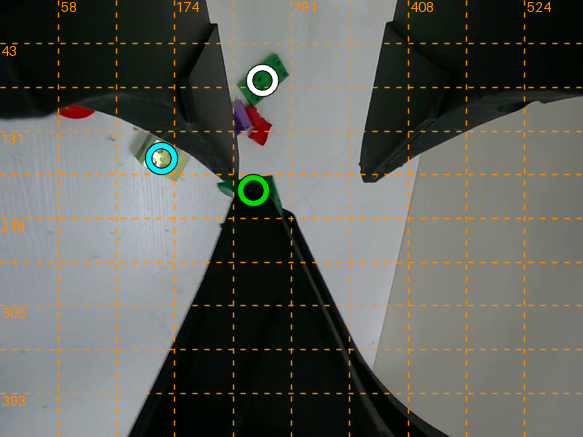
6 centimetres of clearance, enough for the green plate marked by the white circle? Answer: Yes.
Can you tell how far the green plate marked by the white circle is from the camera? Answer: About 43.8 centimetres.
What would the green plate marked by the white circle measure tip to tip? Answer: Somewhere around 6.4 centimetres.
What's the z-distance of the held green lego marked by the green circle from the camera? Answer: Somewhere near 11.7 centimetres.
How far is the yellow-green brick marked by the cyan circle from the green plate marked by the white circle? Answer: Somewhere around 15.9 centimetres.
